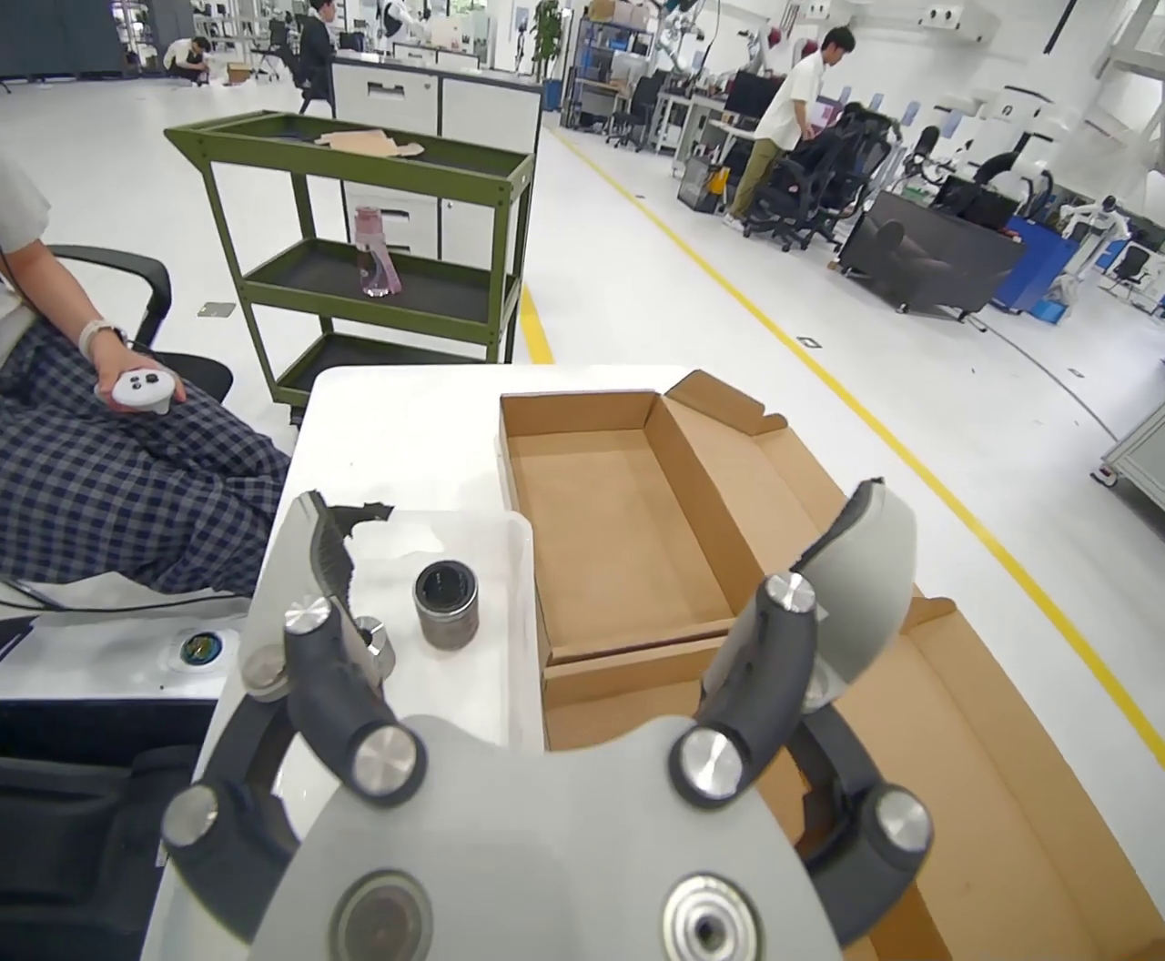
If this photo were cropped to just its left half, would most of the green cart survive the crop?
(1) no
(2) yes
=> 2
A person stands in front of the camera, facing it. Which of their hands, right or left, is nearer to the green cart?
(1) right
(2) left
=> 1
To focus on the green cart instead of the bearing, should a photographer set the lens nearer or farther?
(1) nearer
(2) farther
=> 2
If a background remover erased everything farther away than the nearer of the green cart and the bearing, would the green cart survive?
(1) yes
(2) no
=> 2
